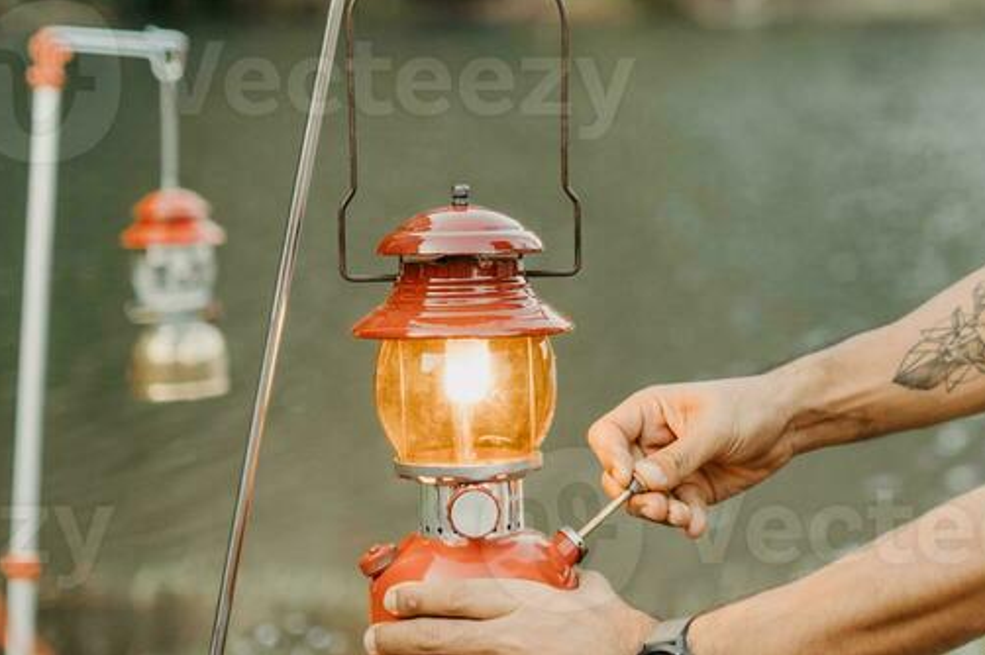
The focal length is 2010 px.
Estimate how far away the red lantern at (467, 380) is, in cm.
179.8
